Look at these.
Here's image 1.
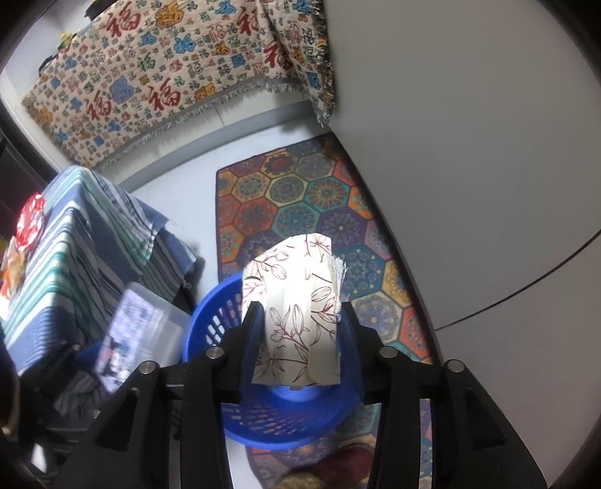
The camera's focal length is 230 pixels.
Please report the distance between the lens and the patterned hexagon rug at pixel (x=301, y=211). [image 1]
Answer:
66.0 cm
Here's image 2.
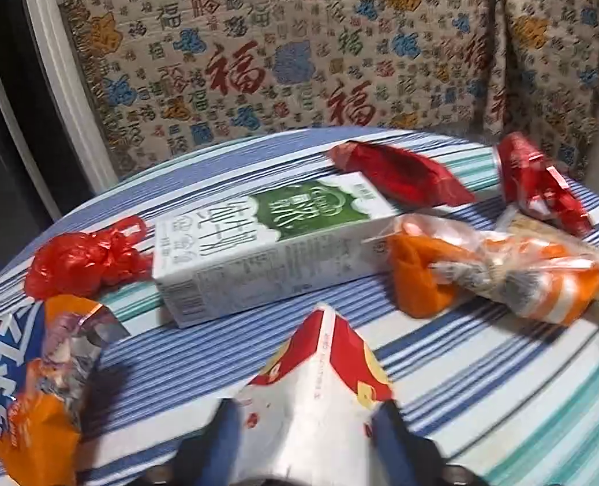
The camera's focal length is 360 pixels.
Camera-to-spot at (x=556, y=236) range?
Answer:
15.1 cm
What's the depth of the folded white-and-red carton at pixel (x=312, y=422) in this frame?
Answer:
9.3 cm
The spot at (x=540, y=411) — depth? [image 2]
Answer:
10.8 cm
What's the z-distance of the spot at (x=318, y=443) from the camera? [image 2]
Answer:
8.9 cm
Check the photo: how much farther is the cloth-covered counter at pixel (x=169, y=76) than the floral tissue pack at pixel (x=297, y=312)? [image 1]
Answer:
40.1 cm
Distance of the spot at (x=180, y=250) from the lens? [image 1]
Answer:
51.1 cm
